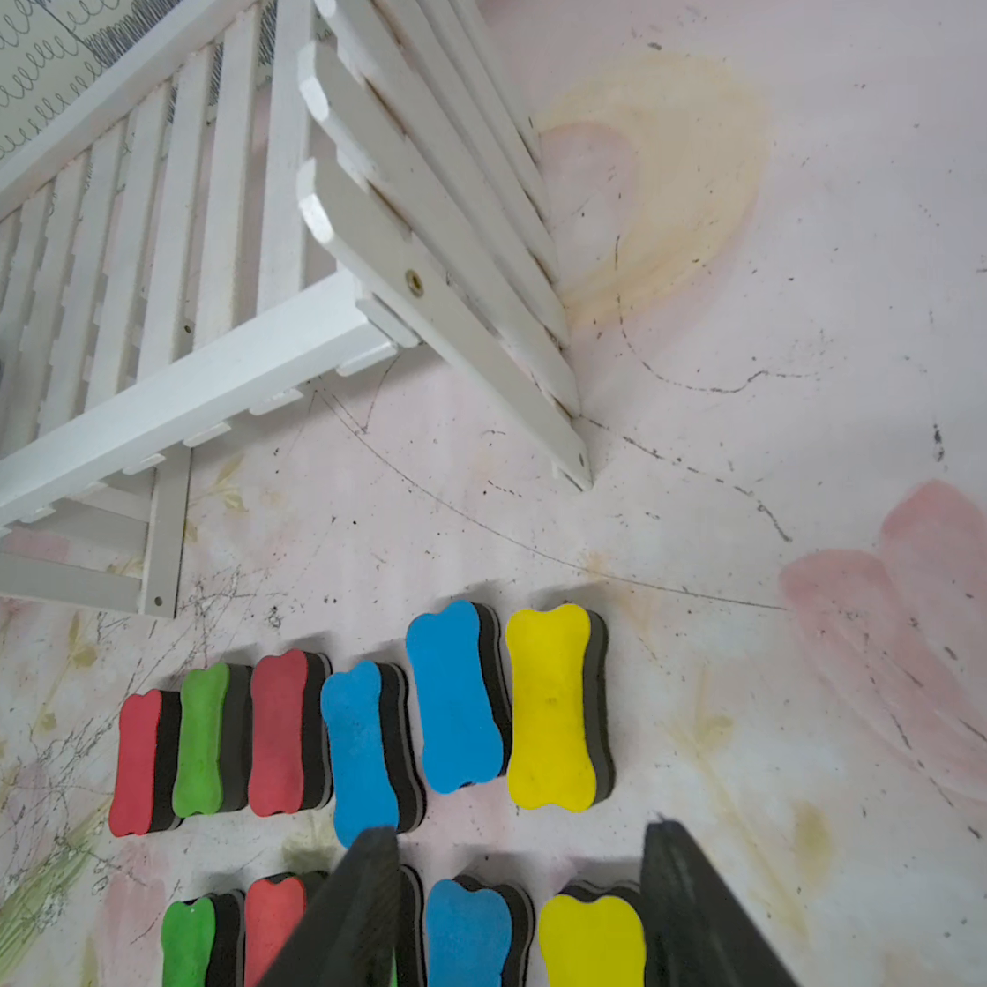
Gripper pointing at the blue eraser at (459, 692) with under 3.6 centimeters of offset from its axis?
Answer:
no
which way to nudge the arm for the red eraser at (147, 758), left or right
Answer:
left
How far does the TCP still need to travel forward to reach the level of the red eraser at (147, 758)? Answer in centimeters.
Answer:
17.5
Measured only along the gripper's pointing direction, how far away from the fingertips is the blue eraser at (459, 692)? Answer in centimeters.
Answer:
13.1
